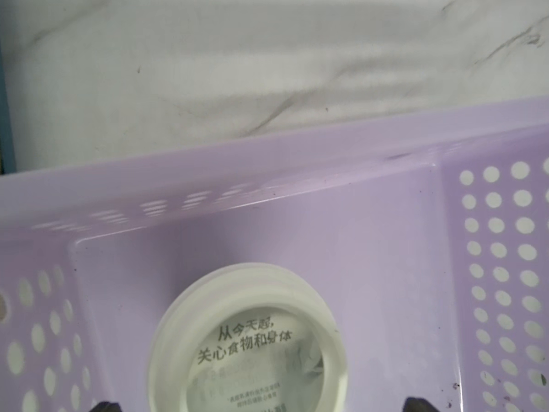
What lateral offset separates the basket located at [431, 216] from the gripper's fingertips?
12.4 cm to the right
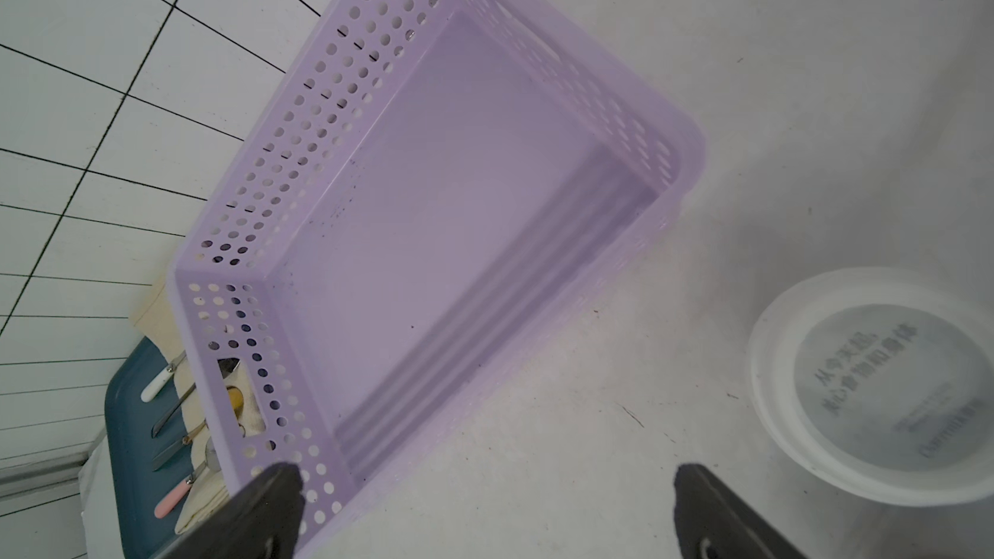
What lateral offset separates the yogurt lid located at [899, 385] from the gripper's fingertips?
13.6 cm to the right
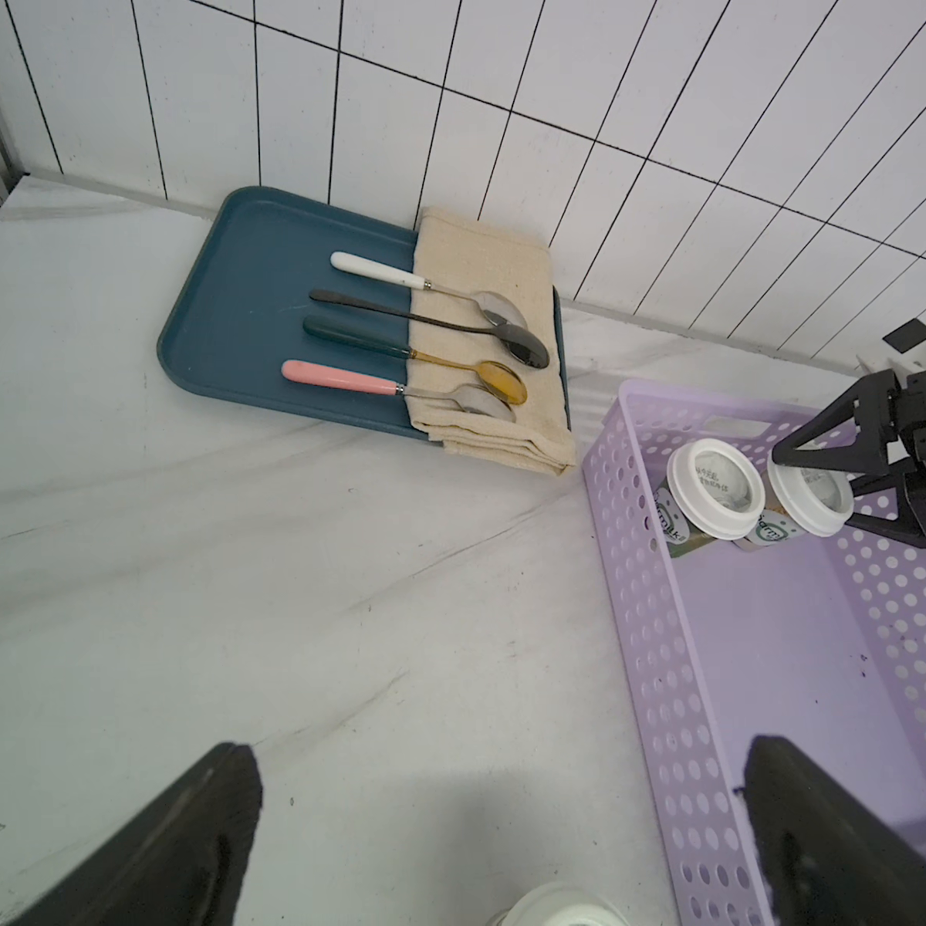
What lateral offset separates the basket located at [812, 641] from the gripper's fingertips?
27.0 cm to the right
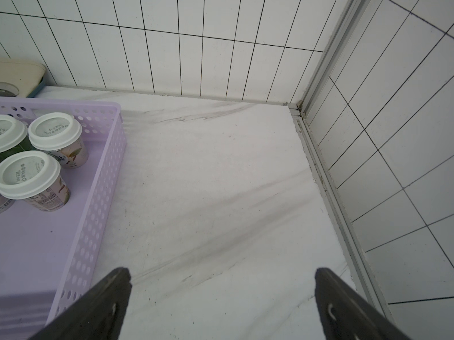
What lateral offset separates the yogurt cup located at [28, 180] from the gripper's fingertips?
25.9 cm to the left
